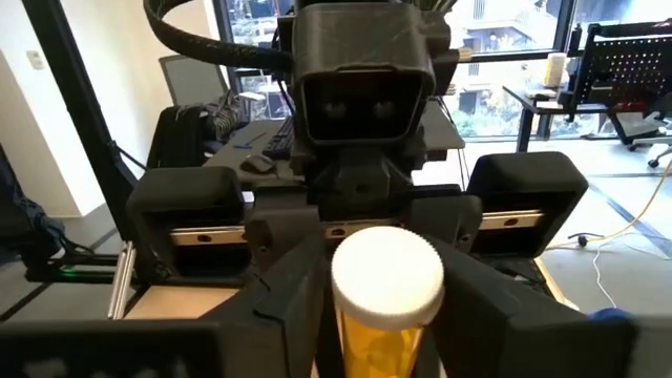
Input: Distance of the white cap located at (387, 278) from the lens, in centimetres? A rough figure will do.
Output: It's roughly 8cm from the lens.
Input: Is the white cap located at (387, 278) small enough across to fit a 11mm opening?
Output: no
